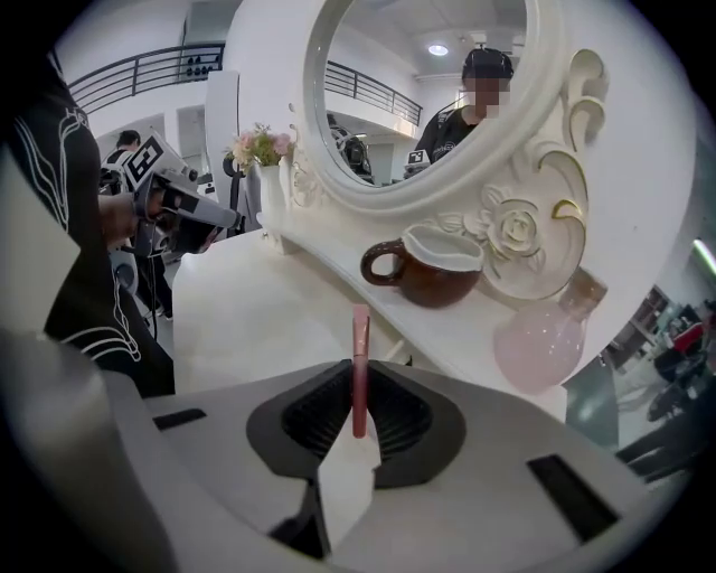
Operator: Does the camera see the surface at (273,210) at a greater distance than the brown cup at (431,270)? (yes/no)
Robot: Yes
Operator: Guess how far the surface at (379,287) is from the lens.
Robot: About 21.0 cm
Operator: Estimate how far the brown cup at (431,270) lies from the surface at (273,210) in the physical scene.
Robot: About 58.3 cm
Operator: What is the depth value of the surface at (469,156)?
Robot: About 14.5 cm
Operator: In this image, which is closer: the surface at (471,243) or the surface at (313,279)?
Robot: The surface at (471,243)
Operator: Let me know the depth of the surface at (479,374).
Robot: About 12.0 cm
